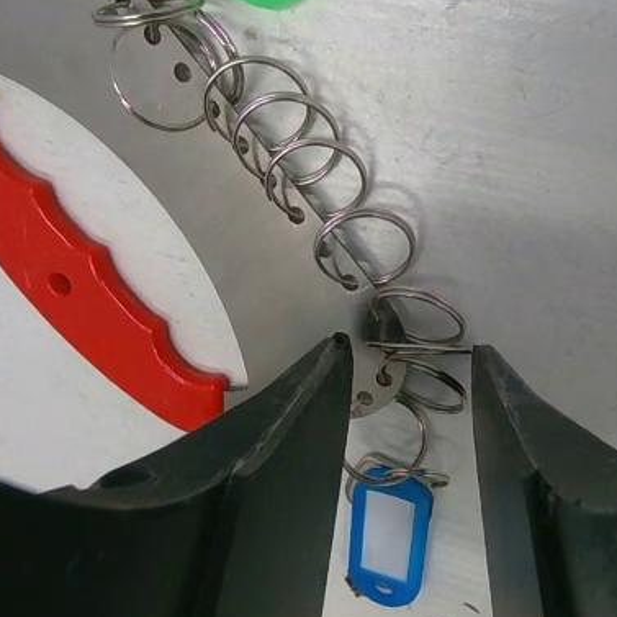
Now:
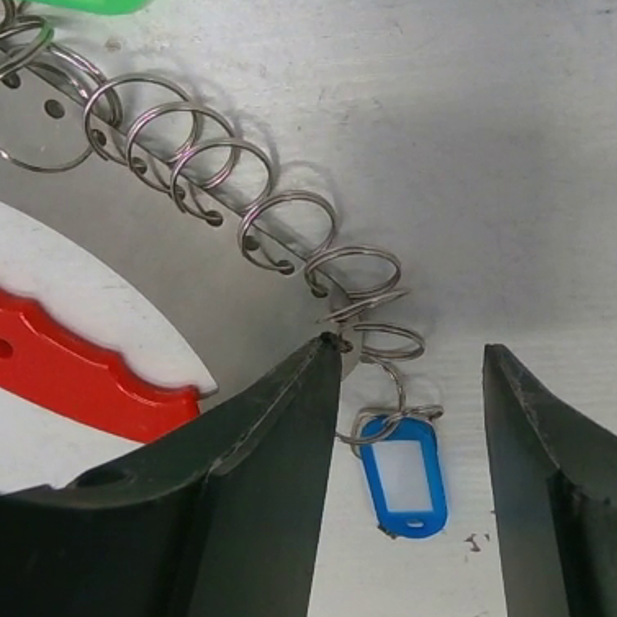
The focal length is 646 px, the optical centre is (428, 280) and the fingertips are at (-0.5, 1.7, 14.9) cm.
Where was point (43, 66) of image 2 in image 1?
[184, 30]
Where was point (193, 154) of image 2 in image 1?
[296, 148]
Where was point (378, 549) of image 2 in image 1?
[338, 601]
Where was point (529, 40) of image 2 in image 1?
out of view
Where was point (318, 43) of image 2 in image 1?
[440, 85]
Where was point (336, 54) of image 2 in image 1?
[454, 101]
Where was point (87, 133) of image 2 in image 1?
[205, 102]
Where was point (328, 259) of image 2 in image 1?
[398, 294]
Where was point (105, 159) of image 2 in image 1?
[213, 130]
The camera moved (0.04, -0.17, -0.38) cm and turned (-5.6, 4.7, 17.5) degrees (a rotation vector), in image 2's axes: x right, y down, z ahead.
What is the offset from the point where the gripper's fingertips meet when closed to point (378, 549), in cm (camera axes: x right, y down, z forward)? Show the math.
Same point in image 1: (338, 601)
Lens distortion: small
Corrected for the turn = (338, 601) rotated by (5.6, -4.7, -17.5) degrees = (378, 548)
Shift in y = 548 - 549 = -1 px, too small to triangulate
Estimated depth ≈ 21.3 cm
Right of the camera = (x - centre x) * depth / focal length = (378 - 428) * 21.3 / 646 = -1.6 cm
Down from the camera = (y - centre y) * depth / focal length = (549 - 280) * 21.3 / 646 = 8.9 cm
From the fingertips = (right, down, depth) - fingertips = (-1.6, 8.9, 21.3) - (-0.5, 1.7, 14.9) = (-1.1, 7.2, 6.4) cm
Would the fingertips close on that exact spot? no
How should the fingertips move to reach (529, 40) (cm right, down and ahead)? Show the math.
Same point in image 1: out of view, so can't triangulate
Estimated depth ≈ 13.3 cm
Right of the camera = (x - centre x) * depth / focal length = (529 - 428) * 13.3 / 646 = 2.1 cm
Down from the camera = (y - centre y) * depth / focal length = (40 - 280) * 13.3 / 646 = -4.9 cm
From the fingertips = (right, down, depth) - fingertips = (2.1, -4.9, 13.3) - (-0.5, 1.7, 14.9) = (2.6, -6.6, -1.6) cm
Would the fingertips close on that exact spot? no
